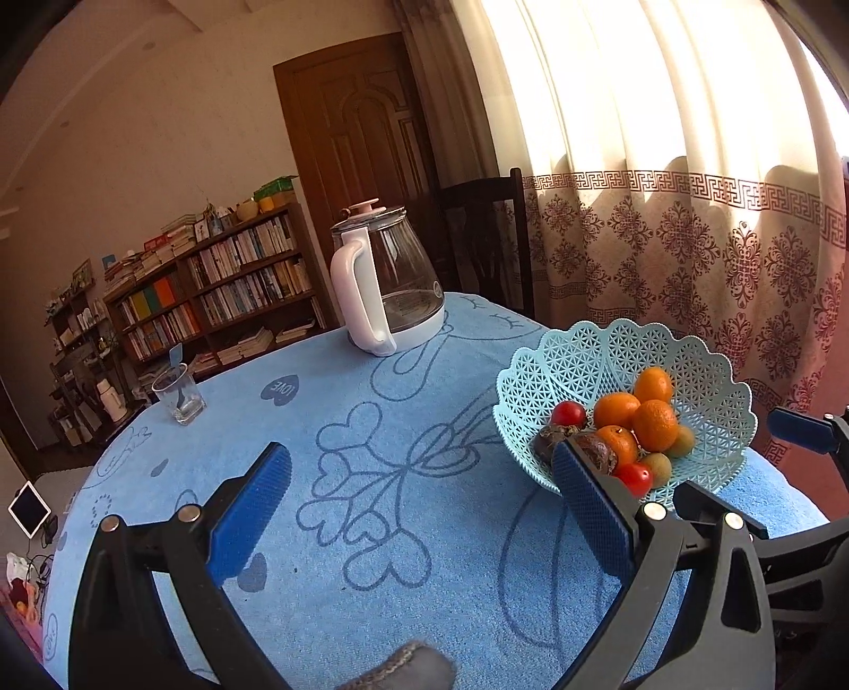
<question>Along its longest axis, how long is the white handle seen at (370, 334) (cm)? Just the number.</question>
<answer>15.8</answer>
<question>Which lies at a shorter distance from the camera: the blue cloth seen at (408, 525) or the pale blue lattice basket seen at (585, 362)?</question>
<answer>blue cloth</answer>
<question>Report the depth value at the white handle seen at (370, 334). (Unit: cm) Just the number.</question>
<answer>38.8</answer>
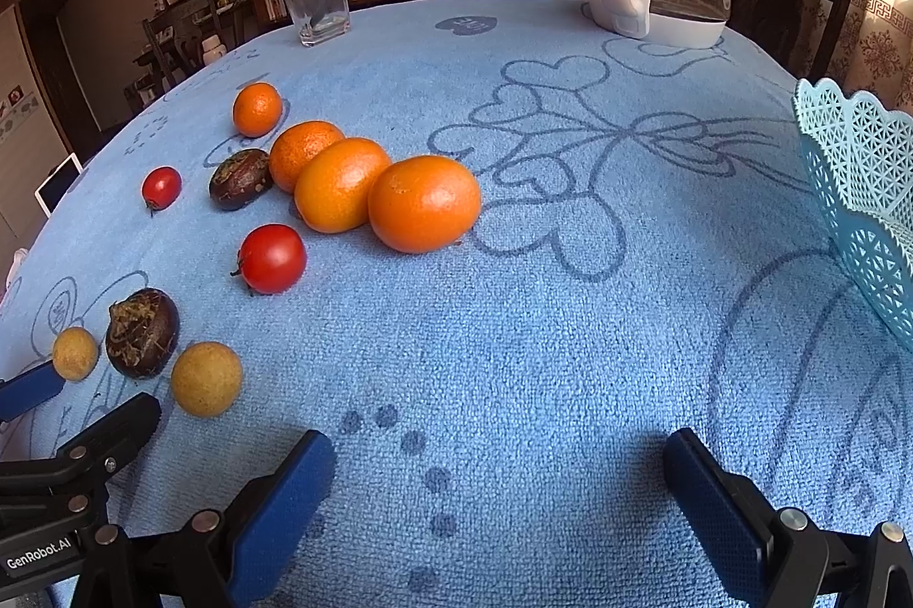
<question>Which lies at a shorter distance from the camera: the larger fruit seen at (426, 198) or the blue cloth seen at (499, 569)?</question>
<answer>blue cloth</answer>
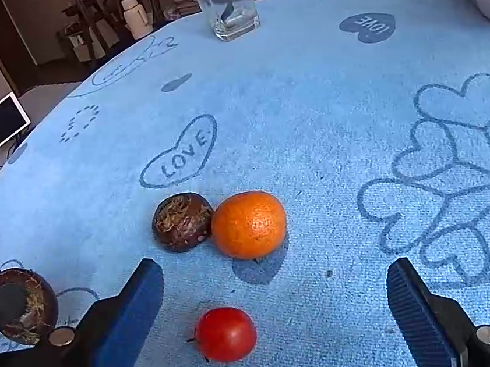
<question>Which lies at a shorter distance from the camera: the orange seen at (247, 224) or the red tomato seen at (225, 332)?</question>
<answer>red tomato</answer>
